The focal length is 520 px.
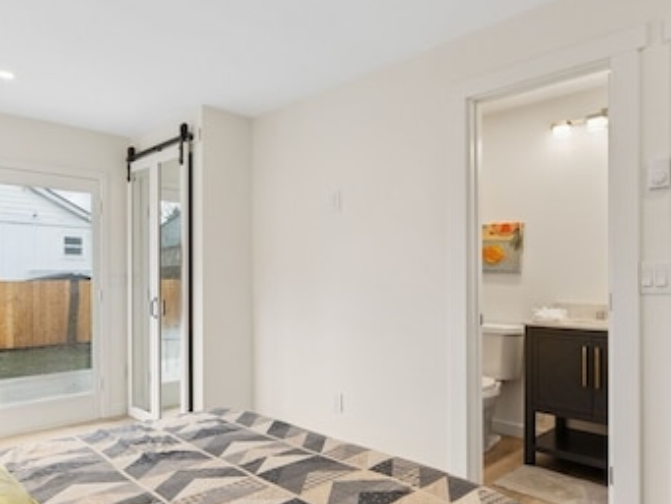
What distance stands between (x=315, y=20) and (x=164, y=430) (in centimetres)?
210

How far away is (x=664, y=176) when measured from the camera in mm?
2380

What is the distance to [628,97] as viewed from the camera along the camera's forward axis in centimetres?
248

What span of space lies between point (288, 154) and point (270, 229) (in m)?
0.57

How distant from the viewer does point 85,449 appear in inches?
69.9

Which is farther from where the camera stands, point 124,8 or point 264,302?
point 264,302

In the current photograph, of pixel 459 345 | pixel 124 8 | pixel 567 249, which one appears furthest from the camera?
pixel 567 249

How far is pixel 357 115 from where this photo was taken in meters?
3.48

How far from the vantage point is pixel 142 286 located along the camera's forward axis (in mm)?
4275

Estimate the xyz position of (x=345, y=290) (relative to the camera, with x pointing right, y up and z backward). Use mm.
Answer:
(36, -264, -3483)

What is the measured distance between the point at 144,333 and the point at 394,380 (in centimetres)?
226

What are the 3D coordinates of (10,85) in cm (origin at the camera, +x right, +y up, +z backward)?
(-212, 109, -317)

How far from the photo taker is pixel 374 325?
332 centimetres

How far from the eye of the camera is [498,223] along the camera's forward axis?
4.36m

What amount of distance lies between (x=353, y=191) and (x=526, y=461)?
81.1 inches

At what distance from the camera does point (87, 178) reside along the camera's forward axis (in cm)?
413

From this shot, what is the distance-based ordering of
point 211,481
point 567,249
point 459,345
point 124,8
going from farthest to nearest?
1. point 567,249
2. point 459,345
3. point 124,8
4. point 211,481

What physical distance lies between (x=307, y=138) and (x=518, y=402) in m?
2.50

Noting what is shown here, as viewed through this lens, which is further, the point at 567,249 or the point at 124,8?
the point at 567,249

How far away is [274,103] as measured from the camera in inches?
152

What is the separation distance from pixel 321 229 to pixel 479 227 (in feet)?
3.58

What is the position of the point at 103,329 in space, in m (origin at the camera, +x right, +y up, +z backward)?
(-2.02, -0.67, -4.20)

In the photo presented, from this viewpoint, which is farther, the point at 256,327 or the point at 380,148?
the point at 256,327
